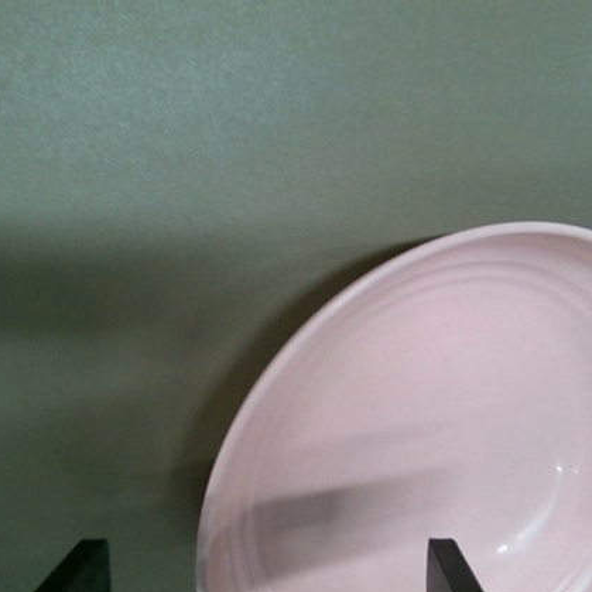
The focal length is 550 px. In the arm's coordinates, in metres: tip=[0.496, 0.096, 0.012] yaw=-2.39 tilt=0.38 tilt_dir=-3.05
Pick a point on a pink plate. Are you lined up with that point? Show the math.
Pink plate: pixel (499, 394)
Spot straight below the gripper: (256, 519)
Gap right in the picture ≈ 0.092 m
Gap up in the picture ≈ 0.031 m
Picture right, in the arm's axes = (cos(yaw), sin(yaw)) = (cos(-2.39), sin(-2.39)) = (-0.731, -0.683)
Picture up, in the arm's axes = (-sin(yaw), cos(yaw)) = (0.683, -0.731)
Move = gap right · picture right + gap up · picture up = 0.092 · (-0.731, -0.683) + 0.031 · (0.683, -0.731) = (-0.046, -0.085) m
New position = tip + move = (0.496, 0.096) + (-0.046, -0.085) = (0.450, 0.011) m
Length of the move = √((-0.046)² + (-0.085)²) = 0.097 m
Lined up (within 0.02 m)? 0.097 ≥ 0.02, so no
